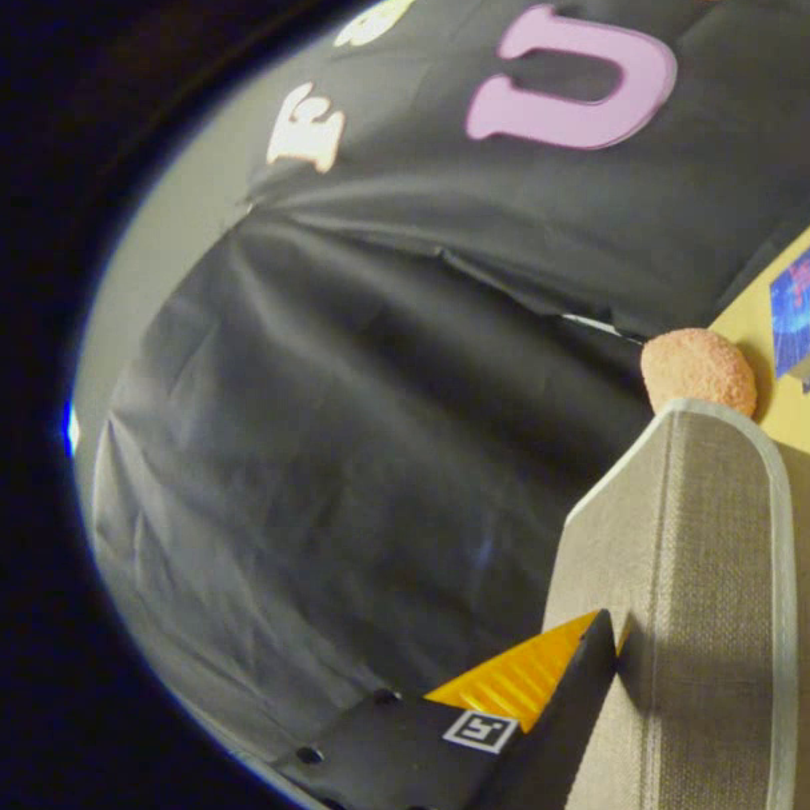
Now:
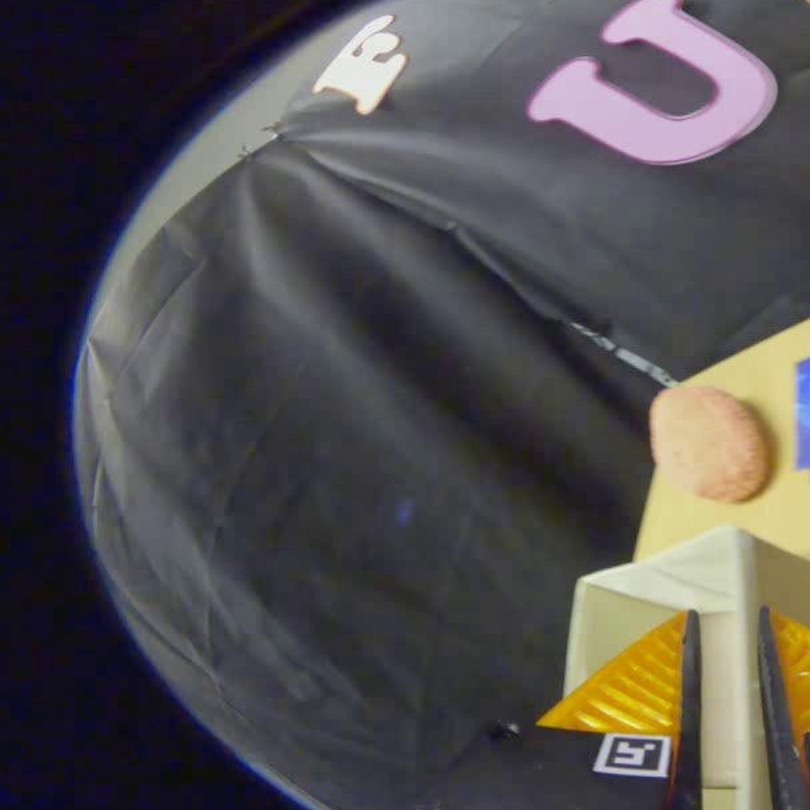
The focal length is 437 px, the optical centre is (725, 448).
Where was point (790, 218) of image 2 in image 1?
[738, 162]
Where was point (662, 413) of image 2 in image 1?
[647, 363]
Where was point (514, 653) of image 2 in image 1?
hidden
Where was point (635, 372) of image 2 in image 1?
hidden
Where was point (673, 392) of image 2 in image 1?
[655, 342]
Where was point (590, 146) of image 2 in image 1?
[535, 148]
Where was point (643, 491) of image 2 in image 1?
hidden
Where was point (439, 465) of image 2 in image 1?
[459, 463]
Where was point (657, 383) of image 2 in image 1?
hidden
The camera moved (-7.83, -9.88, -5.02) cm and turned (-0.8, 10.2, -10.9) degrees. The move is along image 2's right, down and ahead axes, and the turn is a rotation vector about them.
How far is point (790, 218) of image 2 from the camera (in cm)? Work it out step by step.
Match in image 1: (738, 162)
Lens distortion: too large to triangulate
Depth ≈ 57.6 cm
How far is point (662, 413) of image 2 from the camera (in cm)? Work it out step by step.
Match in image 1: (647, 363)
Lens distortion: too large to triangulate
Depth ≈ 53.9 cm
